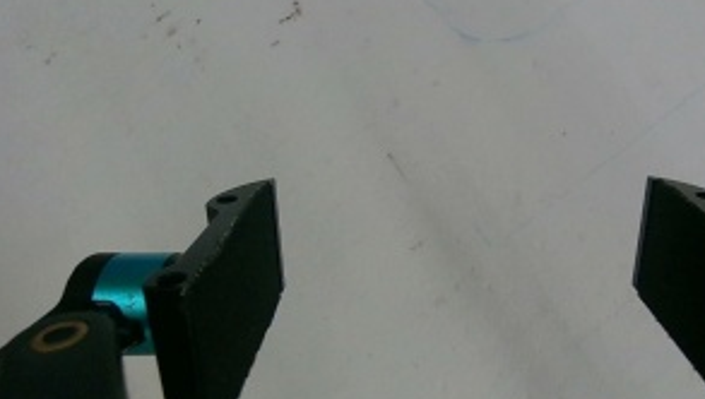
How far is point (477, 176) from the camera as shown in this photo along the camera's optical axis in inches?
9.68

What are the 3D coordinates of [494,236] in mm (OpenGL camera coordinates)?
(67, -17, -241)

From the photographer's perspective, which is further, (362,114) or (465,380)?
(362,114)

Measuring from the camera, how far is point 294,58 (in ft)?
0.885

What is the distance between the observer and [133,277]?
0.080m

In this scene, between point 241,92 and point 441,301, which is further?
point 241,92

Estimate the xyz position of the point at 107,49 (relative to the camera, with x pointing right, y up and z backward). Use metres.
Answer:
(-0.130, 0.080, -0.288)

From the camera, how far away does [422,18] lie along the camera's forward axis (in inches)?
10.28

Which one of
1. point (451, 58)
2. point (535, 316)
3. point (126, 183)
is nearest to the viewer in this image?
point (535, 316)

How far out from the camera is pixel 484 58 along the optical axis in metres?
0.253

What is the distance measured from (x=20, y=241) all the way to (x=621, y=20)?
0.322 m

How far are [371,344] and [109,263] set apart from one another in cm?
17.8

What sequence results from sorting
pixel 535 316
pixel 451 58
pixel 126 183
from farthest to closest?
pixel 126 183 → pixel 451 58 → pixel 535 316

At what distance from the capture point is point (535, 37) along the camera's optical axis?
25.0cm

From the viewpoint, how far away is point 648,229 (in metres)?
0.097

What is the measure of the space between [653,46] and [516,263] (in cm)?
12.6

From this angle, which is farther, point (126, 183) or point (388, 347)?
point (126, 183)

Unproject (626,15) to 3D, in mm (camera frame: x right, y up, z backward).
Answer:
(136, 91, -243)

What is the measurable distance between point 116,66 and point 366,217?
15.7 centimetres

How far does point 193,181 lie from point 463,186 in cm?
13.4

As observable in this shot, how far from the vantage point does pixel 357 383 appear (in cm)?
24.3

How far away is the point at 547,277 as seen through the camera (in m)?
0.235

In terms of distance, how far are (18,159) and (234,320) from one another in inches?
10.29
